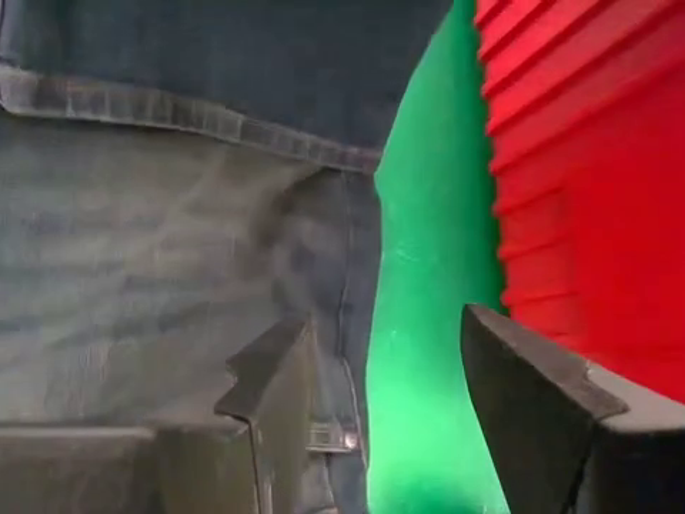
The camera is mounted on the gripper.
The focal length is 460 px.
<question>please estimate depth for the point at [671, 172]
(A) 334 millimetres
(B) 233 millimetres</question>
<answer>B</answer>
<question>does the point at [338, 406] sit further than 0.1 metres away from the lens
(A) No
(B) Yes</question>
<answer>B</answer>
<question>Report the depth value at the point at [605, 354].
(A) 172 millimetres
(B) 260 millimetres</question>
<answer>B</answer>
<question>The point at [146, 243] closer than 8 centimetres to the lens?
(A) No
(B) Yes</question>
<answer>A</answer>
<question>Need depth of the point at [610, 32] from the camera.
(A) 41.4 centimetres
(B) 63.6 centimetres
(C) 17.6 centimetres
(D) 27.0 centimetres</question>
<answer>D</answer>
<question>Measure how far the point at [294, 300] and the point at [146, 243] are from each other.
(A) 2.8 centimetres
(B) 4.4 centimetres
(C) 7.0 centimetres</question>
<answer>C</answer>
